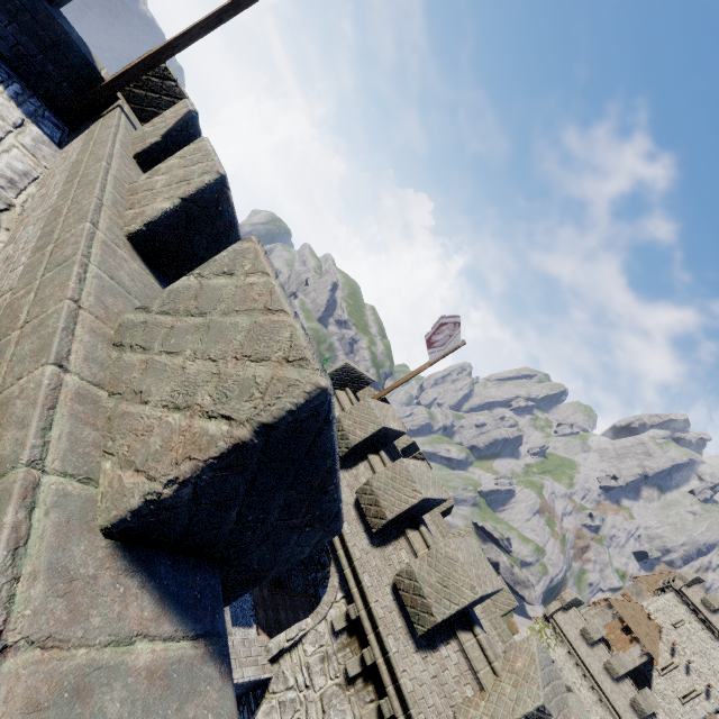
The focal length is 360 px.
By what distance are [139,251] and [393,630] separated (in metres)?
9.92

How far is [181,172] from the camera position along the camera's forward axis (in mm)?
3355

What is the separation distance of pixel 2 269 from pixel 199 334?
2.25m

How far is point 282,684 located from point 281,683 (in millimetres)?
43

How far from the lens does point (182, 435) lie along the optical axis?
1.38 metres

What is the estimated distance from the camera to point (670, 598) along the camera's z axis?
46.4 metres

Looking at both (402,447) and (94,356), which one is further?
(402,447)

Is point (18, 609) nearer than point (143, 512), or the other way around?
point (18, 609)

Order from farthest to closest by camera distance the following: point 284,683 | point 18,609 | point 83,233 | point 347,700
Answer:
point 284,683
point 347,700
point 83,233
point 18,609

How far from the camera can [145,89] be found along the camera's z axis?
642 centimetres

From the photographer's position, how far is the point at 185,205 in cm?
299

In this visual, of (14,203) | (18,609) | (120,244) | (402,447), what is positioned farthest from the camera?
(402,447)

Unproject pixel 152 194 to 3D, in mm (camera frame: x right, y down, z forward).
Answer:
(-1903, -1511, 3301)

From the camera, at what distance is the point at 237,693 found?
912cm

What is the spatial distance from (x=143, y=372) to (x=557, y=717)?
1004 cm

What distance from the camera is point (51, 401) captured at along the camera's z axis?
1426mm

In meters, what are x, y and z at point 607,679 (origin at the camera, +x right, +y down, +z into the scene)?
(24.94, 32.17, 36.19)

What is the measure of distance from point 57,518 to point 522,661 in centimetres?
994

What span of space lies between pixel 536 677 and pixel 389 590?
3520 mm

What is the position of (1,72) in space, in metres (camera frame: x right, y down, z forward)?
(-5.07, -4.07, 5.09)

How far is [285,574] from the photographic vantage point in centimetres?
1894

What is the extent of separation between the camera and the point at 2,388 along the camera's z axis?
5.11ft

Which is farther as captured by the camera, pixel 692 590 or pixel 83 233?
pixel 692 590
